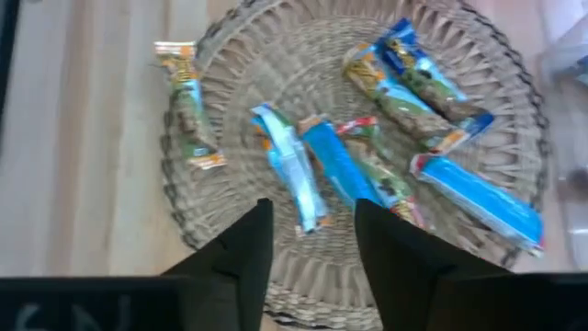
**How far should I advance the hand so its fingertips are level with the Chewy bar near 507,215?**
122 millimeters.

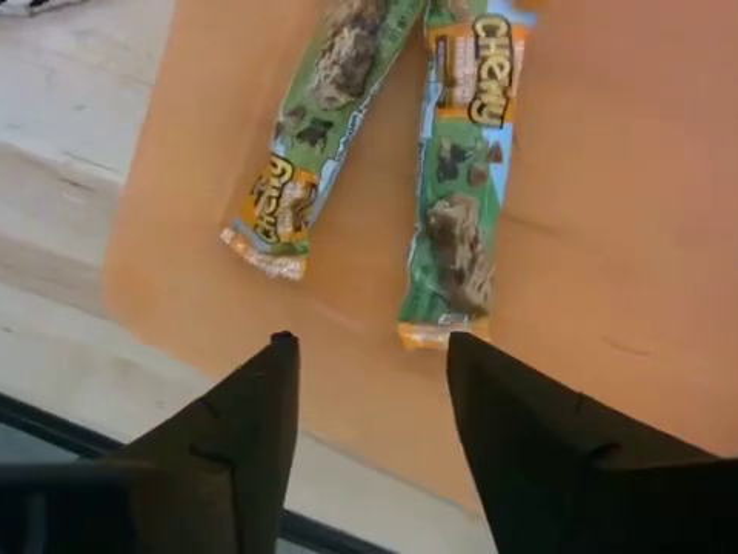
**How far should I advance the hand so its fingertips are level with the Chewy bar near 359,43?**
87 millimeters.

